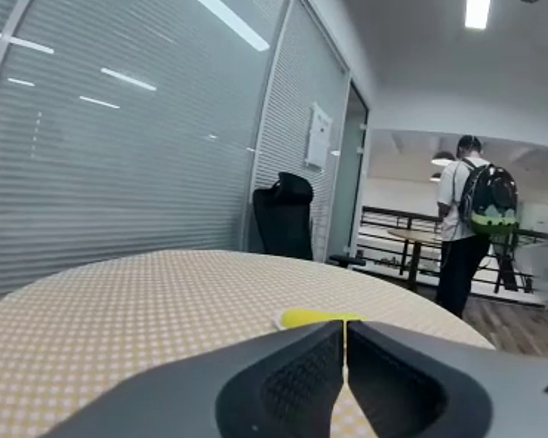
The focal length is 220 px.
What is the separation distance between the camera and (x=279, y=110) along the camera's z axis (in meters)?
1.26

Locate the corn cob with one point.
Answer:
(308, 318)

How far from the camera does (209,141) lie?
962 mm

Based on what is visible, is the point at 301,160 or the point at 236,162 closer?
the point at 236,162

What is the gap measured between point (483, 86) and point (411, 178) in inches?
67.64

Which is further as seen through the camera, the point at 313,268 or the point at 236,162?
the point at 236,162

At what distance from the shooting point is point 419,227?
2.64 metres

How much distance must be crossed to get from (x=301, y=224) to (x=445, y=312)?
3.243ft

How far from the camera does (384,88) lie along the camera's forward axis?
2605mm

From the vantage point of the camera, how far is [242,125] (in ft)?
3.54

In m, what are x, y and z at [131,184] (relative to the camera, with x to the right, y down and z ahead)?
(-0.493, -0.113, 0.745)

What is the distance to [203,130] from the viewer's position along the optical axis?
3.036ft

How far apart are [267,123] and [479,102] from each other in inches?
110.13

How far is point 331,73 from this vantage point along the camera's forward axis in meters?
1.65

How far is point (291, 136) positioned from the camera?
1.40 metres

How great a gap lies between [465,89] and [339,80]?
186.8 cm

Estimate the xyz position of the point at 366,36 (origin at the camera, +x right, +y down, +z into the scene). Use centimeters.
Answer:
(98.6, -224.3, 208.1)

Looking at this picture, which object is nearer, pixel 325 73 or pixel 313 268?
pixel 313 268
